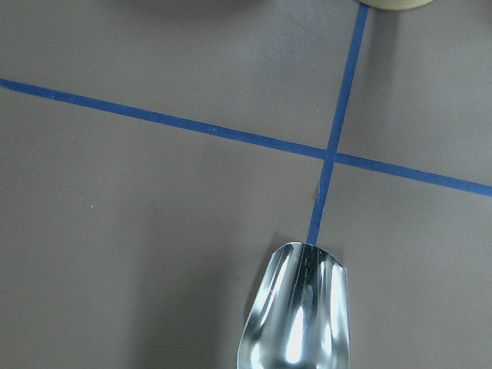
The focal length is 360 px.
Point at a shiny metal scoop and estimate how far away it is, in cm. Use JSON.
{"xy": [296, 330], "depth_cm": 31.5}
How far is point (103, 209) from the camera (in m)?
0.352
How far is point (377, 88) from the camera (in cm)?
35.3
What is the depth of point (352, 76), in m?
0.354
